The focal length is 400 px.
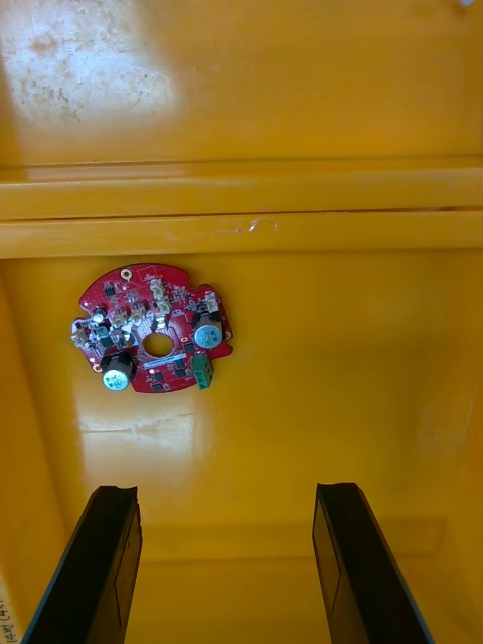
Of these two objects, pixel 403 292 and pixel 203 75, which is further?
pixel 403 292

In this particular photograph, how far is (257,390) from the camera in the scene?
0.862 feet

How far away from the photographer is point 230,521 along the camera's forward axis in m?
0.305

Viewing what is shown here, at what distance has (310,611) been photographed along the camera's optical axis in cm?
29.1

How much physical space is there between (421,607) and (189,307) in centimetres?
28.2

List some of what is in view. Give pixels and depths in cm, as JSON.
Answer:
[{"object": "round red circuit board", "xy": [150, 328], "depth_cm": 23.4}]

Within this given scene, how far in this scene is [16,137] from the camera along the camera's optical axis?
0.208 metres

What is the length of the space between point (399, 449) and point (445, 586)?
0.404ft

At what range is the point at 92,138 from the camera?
208mm

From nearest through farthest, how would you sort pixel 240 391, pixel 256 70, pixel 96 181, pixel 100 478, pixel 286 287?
1. pixel 96 181
2. pixel 256 70
3. pixel 286 287
4. pixel 240 391
5. pixel 100 478

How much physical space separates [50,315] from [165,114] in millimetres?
136

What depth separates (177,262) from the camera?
22.9 cm

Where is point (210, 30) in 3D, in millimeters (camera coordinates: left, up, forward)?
(10, 137, 190)

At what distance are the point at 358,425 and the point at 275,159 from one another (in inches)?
7.21

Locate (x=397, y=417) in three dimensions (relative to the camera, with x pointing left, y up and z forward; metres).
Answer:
(-0.114, -0.072, 0.270)

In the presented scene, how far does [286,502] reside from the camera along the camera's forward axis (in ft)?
0.978

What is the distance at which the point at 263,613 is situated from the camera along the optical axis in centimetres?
29.1

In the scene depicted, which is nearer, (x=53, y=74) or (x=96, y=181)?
(x=96, y=181)
